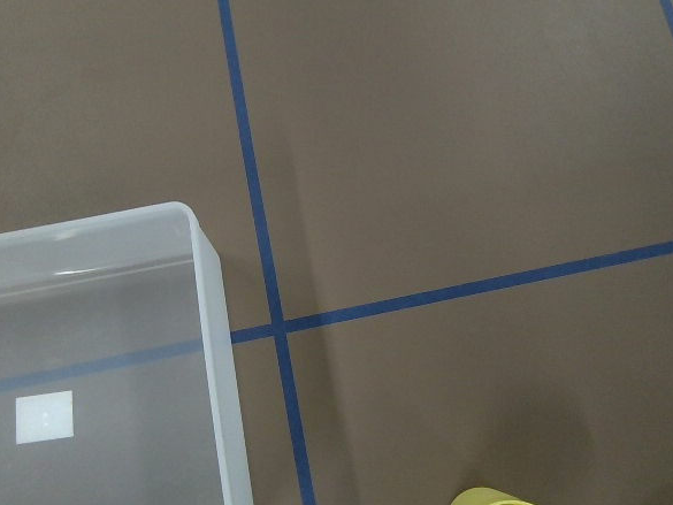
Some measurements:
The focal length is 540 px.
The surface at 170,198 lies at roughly 18.4 inches from the camera.
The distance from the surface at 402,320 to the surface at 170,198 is 8.8 inches.
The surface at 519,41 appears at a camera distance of 19.2 inches.
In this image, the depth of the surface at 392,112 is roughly 18.8 inches.
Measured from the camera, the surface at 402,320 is 17.2 inches away.
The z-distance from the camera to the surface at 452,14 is 19.5 inches.
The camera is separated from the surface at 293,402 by 16.7 inches.
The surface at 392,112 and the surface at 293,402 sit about 10.3 inches from each other.
